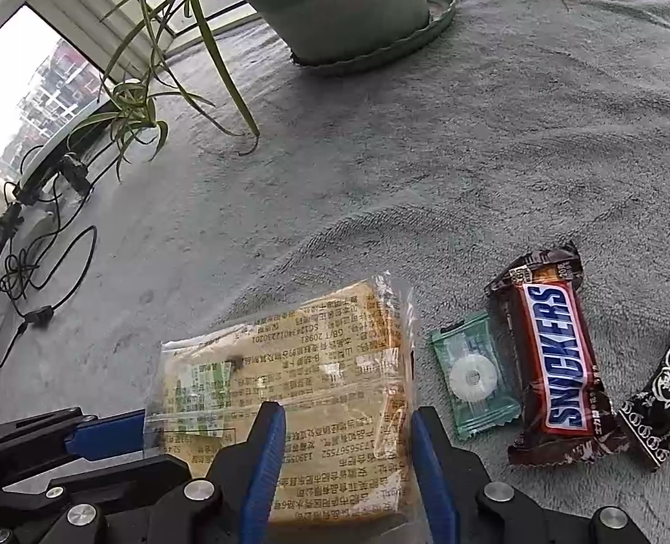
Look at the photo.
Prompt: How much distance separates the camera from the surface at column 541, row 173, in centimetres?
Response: 16.7

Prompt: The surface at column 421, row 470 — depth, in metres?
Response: 0.093

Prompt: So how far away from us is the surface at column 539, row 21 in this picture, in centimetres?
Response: 22.1

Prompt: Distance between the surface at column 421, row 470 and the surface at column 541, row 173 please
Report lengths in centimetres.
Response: 14.5

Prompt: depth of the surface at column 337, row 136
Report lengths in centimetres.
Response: 24.9

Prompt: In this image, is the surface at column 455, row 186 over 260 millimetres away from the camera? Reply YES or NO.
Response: NO

